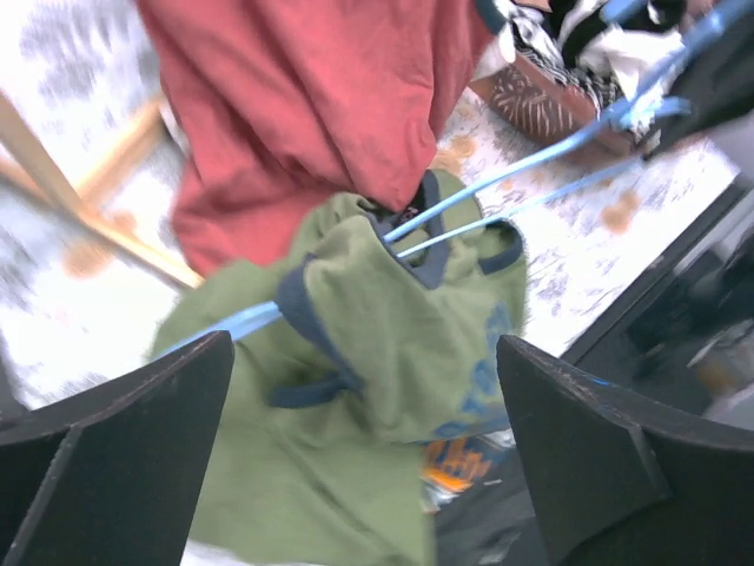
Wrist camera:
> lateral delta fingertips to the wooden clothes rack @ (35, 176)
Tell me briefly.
Roughly 23.6cm to the left.
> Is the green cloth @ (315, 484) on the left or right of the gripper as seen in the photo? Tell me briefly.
The answer is left.
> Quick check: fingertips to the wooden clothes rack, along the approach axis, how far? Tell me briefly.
Close to 18.6cm.
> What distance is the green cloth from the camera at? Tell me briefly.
Roughly 32.9cm.
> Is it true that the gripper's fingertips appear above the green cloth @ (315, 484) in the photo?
Yes.
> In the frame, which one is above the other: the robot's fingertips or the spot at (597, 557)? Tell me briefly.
The robot's fingertips appear above the spot at (597, 557) in the frame.
